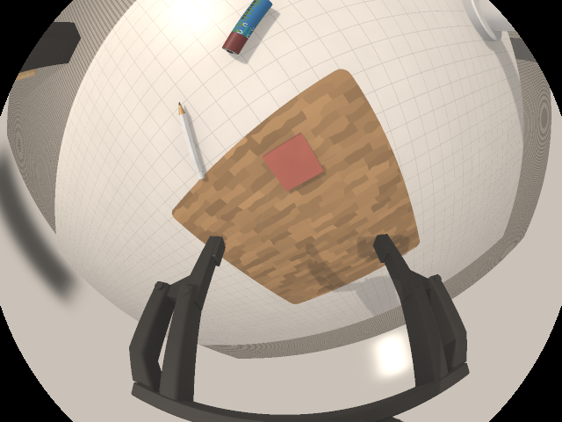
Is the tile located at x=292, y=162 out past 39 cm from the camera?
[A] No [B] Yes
A
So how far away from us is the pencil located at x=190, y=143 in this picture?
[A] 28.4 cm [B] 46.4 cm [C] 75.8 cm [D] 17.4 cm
D
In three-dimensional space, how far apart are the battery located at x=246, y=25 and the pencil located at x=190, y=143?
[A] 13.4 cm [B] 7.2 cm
A
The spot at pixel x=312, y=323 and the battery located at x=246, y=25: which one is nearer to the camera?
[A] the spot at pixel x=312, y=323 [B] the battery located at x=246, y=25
B
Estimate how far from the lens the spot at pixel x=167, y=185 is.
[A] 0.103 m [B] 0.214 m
B
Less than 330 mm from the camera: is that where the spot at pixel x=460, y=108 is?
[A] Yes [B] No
A
